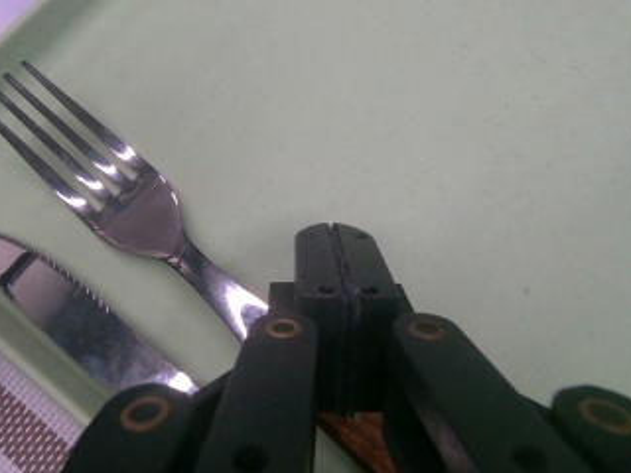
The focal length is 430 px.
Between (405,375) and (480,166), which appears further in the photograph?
(480,166)

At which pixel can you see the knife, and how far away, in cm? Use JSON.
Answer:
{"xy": [54, 306], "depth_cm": 10.9}

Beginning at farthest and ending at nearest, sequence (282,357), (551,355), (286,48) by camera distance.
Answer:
(286,48)
(551,355)
(282,357)

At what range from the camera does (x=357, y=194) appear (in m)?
0.124

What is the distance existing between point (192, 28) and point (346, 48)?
0.050 m

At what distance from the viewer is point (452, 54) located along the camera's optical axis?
0.139 metres

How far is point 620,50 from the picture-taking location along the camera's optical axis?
0.143 metres

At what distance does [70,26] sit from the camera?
13.1 centimetres

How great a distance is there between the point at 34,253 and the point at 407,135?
112 millimetres

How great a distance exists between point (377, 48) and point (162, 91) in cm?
7.0

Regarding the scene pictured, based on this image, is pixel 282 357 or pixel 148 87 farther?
pixel 148 87

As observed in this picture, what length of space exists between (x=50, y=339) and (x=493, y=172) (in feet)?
0.429

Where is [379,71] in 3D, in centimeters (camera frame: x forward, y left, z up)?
(13.6, -2.0, 5.2)

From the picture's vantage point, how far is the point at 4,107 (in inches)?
4.86

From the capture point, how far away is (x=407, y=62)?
137 millimetres

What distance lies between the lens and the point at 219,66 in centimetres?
13.4

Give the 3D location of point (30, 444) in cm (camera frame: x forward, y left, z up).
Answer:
(10.3, 7.2, -5.3)

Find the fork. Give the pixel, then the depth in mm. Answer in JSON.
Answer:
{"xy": [113, 202], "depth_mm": 118}

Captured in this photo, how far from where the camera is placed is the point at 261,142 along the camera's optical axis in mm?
127
